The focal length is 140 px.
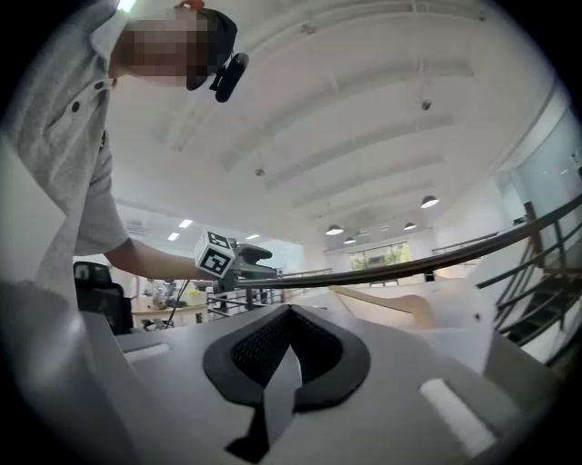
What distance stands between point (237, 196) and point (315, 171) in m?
2.203

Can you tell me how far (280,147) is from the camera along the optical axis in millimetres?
2751

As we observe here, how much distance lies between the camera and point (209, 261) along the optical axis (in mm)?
234

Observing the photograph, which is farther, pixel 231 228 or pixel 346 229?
pixel 346 229

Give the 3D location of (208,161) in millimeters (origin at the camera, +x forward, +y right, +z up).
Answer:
(2603, -1878, 1735)

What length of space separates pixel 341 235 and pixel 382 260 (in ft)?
8.345

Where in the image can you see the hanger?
(391, 302)

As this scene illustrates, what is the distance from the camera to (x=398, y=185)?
384.2 cm

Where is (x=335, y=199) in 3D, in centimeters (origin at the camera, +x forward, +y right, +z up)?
(480.4, 158.6, 140.2)

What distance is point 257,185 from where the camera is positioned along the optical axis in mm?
3934

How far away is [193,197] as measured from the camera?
229.2cm

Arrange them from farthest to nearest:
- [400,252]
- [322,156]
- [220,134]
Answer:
[400,252] → [322,156] → [220,134]

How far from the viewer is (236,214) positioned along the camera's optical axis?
10.470 feet

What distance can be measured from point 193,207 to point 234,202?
3.449ft

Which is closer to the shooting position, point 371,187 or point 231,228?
point 231,228

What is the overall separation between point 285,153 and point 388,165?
9.746 feet

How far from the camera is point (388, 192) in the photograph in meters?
4.223

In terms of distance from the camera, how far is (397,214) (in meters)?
5.372
